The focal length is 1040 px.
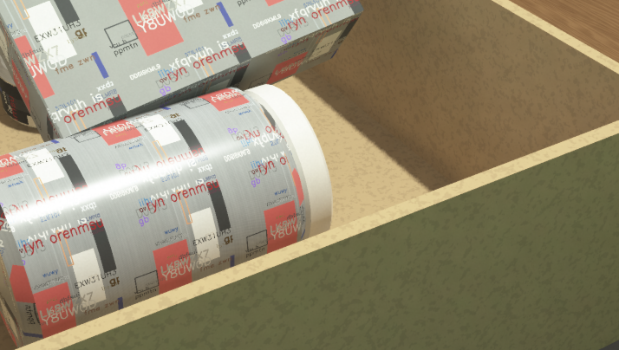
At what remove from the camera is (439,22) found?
1.741 ft

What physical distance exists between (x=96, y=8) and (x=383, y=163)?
19.2 cm

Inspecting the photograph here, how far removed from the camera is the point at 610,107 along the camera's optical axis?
0.438 meters

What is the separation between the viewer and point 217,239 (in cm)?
44.3

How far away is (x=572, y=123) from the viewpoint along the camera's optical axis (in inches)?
18.24

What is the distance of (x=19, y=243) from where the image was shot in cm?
40.7

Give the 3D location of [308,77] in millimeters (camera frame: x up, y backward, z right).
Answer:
(63, -665, -1)

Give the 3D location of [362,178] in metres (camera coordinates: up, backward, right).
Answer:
(-0.002, -0.572, 0.029)

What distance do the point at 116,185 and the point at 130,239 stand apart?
0.023 m

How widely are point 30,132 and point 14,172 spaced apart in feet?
0.653

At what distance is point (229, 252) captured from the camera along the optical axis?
1.475 feet

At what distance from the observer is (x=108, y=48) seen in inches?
18.37

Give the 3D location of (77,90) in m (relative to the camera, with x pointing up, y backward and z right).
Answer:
(0.037, -0.458, -0.102)

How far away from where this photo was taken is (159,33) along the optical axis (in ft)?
1.555

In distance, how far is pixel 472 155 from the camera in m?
0.542

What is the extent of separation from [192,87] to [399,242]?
6.34 inches
